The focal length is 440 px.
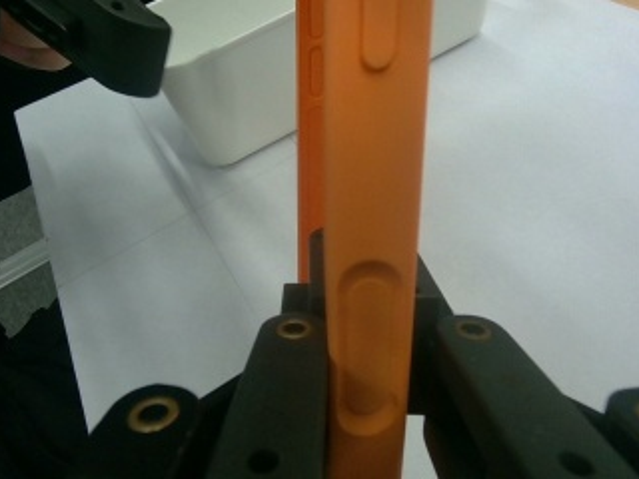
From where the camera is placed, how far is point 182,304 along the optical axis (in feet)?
0.888

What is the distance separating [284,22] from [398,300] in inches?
9.94

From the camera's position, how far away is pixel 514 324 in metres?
0.227

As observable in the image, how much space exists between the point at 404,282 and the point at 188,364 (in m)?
0.213

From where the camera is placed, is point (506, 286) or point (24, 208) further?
point (24, 208)

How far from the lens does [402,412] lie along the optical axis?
0.069 metres

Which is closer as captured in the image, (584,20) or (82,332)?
(82,332)

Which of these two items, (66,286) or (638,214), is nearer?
(638,214)

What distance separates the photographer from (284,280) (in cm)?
26.7

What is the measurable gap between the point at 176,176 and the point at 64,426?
19.0cm

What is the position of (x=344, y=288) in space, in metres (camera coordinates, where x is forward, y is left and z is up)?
(0.064, -0.004, -0.007)

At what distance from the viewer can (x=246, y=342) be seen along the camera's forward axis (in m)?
0.248

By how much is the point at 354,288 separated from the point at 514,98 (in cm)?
31.5

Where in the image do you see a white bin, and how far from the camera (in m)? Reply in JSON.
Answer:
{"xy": [240, 90], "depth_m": 0.289}

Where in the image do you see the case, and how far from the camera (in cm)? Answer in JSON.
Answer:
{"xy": [372, 150], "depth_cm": 5.8}

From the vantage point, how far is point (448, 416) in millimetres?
71

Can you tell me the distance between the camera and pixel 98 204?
1.104 ft

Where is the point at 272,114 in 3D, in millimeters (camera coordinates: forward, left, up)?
(317, 34, 91)

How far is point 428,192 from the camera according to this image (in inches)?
11.29
